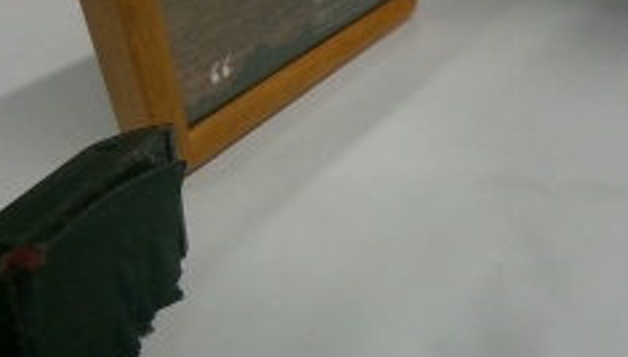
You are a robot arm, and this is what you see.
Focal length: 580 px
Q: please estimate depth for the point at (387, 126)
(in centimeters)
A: 23.8 centimeters.
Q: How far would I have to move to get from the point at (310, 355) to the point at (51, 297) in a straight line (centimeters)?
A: 11.1 centimeters.
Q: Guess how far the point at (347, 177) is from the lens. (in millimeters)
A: 217 millimeters.
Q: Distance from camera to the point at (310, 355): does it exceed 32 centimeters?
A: Nope.
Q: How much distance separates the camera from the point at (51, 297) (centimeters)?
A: 6.6 centimeters.
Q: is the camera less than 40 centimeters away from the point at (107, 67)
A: Yep.
